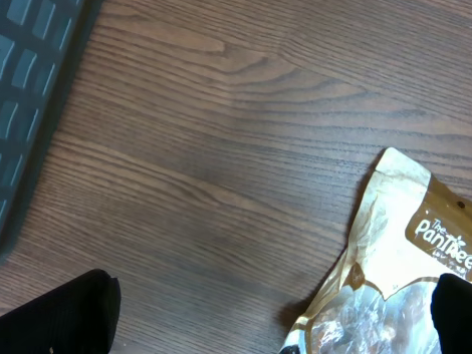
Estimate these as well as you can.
left/right distance from the fingertips to the packet
(in mm)
Answer:
Just about 124 millimetres to the right.
How far ahead of your fingertips is the packet, counting only the way the gripper faces (mm)?
Answer:
140 millimetres forward.
